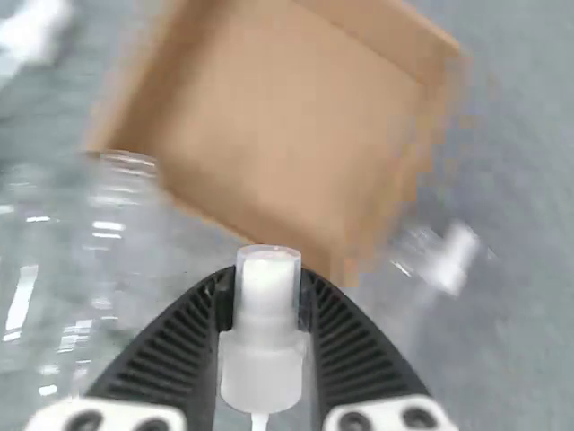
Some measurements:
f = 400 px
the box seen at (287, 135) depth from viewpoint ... 28.9 cm
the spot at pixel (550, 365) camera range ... 29.2 cm
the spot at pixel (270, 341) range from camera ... 12.1 cm
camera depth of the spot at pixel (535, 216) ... 29.4 cm
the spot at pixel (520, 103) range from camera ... 31.5 cm
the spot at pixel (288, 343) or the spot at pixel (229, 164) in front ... The spot at pixel (288, 343)
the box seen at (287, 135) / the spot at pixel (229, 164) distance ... 4.7 cm
